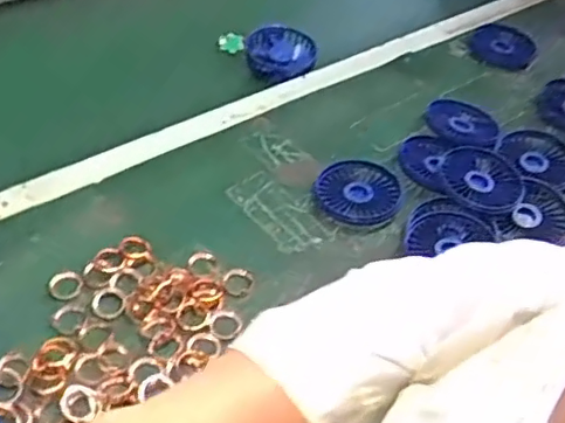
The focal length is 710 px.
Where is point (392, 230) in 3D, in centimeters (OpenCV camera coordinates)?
(10.8, 1.9, 69.5)

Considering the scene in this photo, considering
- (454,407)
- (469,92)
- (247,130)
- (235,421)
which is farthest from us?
(469,92)

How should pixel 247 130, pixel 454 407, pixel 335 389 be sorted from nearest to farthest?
pixel 454 407
pixel 335 389
pixel 247 130

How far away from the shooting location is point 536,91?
87.7cm

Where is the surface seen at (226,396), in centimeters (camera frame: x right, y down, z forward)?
(-2.9, 9.6, 36.6)

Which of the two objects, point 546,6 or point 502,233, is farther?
point 546,6

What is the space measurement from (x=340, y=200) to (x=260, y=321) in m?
0.297

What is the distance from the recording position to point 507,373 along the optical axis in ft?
1.046

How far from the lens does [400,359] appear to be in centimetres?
40.8

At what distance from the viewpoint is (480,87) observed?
87.6cm

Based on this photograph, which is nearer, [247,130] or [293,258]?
[293,258]

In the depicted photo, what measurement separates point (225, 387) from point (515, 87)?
648 mm

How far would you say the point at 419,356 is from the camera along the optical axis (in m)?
0.407

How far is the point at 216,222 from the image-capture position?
682 mm

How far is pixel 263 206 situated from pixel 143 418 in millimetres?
371

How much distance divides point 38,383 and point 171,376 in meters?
0.100

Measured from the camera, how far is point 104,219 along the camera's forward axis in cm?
66.3

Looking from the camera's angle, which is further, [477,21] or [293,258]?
[477,21]

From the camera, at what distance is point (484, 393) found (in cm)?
32.1

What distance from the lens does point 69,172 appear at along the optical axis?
2.302 ft

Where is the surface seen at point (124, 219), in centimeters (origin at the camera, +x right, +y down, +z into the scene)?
(-14.9, 0.7, 66.9)

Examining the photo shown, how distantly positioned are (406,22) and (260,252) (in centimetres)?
108.3

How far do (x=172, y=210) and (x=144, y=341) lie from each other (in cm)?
15.4
